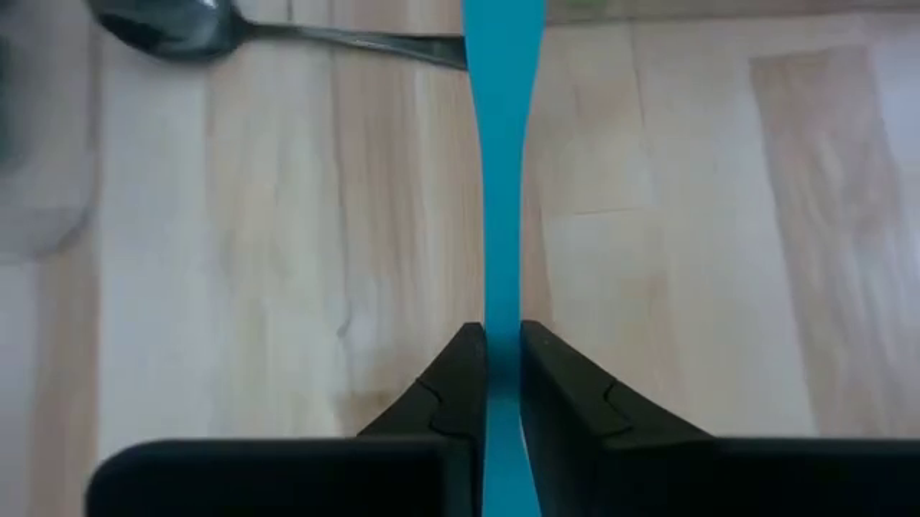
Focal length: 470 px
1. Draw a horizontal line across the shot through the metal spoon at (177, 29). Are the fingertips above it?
No.
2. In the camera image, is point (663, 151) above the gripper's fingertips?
Yes.
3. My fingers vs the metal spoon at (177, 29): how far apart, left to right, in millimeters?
120 mm left or so.
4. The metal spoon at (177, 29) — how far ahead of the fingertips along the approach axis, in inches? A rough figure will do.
Estimated 4 in.
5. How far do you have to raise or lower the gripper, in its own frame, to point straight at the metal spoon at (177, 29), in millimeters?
Move the gripper 79 mm up.
